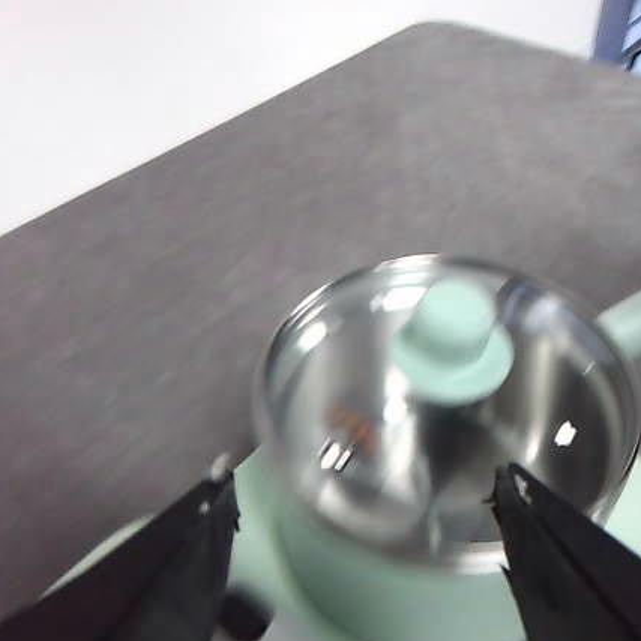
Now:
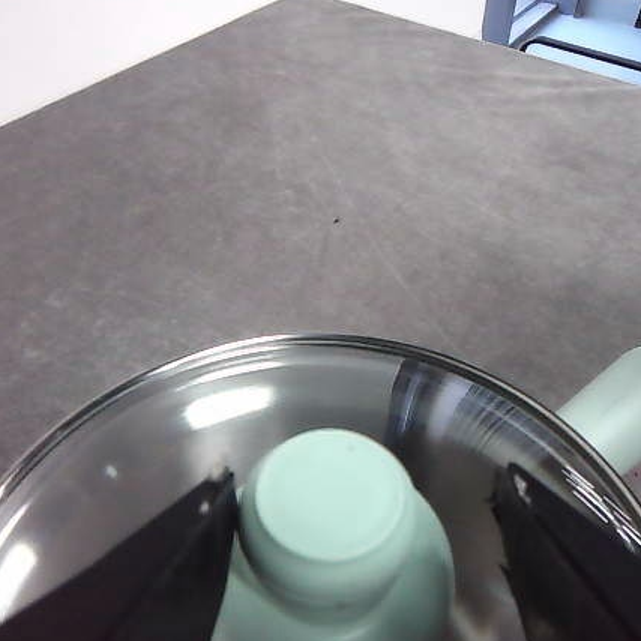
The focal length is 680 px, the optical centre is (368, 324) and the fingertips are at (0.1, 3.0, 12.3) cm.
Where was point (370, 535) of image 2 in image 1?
[474, 321]
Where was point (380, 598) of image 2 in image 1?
[477, 357]
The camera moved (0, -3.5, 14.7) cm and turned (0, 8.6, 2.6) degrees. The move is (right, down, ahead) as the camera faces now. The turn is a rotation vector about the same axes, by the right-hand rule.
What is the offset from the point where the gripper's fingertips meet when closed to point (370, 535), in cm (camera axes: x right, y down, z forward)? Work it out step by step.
Match in image 1: (474, 321)
Lens distortion: small
Without the rotation = (474, 321) rotated by (0, -8.6, -2.6) degrees = (371, 319)
Parallax in y = 319 − 535 = -216 px
Pixels from centre = 319 − 324 = -5 px
Depth = (focal length × move down − pixels from centre × move ahead) ÷ parallax = (680 × (-3.5) − (-5) × 14.7) ÷ (-216) = (-2380 − (-73.5)) ÷ (-216) = -2306.5 ÷ (-216) = 10.7 cm
Right of the camera = (x − centre x) × depth ÷ focal length = (370 − 368) × 10.7 ÷ 680 = 0.0 cm
Down from the camera = (y − centre y) × depth ÷ focal length = (535 − 324) × 10.7 ÷ 680 = 3.3 cm
Offset = (right, down, depth) − fingertips = (0.0, 3.3, 10.7) − (0.1, 3.0, 12.3) = (-0.1, 0.3, -1.6) cm
Would the fingertips close on that exact spot? yes
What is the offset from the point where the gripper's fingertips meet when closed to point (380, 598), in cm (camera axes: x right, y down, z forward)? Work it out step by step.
Match in image 1: (477, 357)
Lens distortion: small
Without the rotation = (477, 357) rotated by (0, -8.6, -2.6) degrees = (375, 354)
Parallax in y = 354 − 598 = -244 px
Pixels from centre = 354 − 324 = 30 px
Depth = (focal length × move down − pixels from centre × move ahead) ÷ parallax = (680 × (-3.5) − 30 × 14.7) ÷ (-244) = (-2380 − 441) ÷ (-244) = -2821 ÷ (-244) = 11.6 cm
Right of the camera = (x − centre x) × depth ÷ focal length = (380 − 368) × 11.6 ÷ 680 = 0.2 cm
Down from the camera = (y − centre y) × depth ÷ focal length = (598 − 324) × 11.6 ÷ 680 = 4.7 cm
Offset = (right, down, depth) − fingertips = (0.2, 4.7, 11.6) − (0.1, 3.0, 12.3) = (0.1, 1.7, -0.7) cm
Would the fingertips close on that exact spot? maybe
